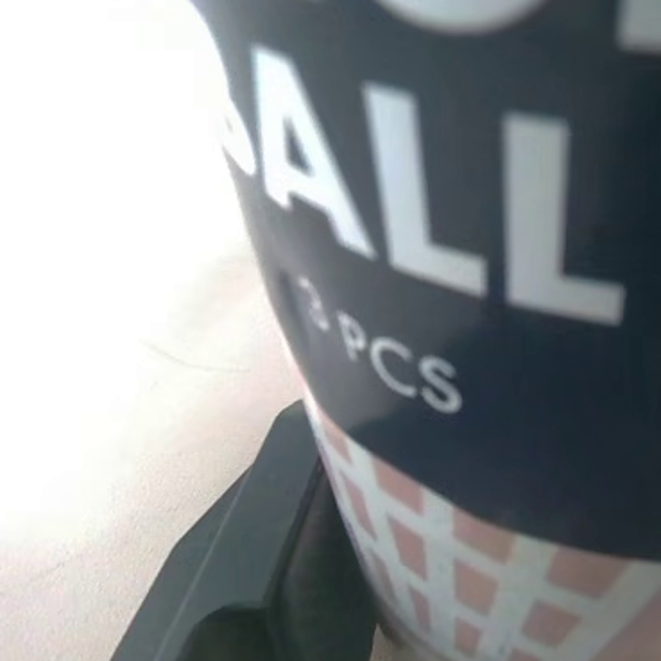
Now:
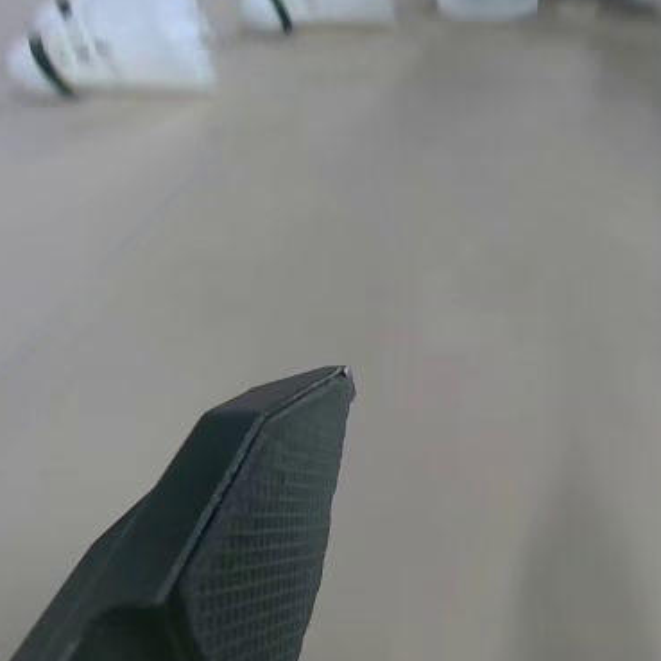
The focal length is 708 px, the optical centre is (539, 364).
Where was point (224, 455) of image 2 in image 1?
on the gripper
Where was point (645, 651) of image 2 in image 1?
out of view
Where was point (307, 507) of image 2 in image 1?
on the gripper
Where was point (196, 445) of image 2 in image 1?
on the gripper
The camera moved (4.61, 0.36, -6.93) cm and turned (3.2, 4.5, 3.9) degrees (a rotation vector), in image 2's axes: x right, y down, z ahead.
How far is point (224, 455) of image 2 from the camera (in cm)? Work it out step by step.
In image 1: it moves with the camera, so can't triangulate
Estimated depth ≈ 6.8 cm
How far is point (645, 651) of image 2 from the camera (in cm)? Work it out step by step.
In image 1: out of view, so can't triangulate
Estimated depth ≈ 13.0 cm
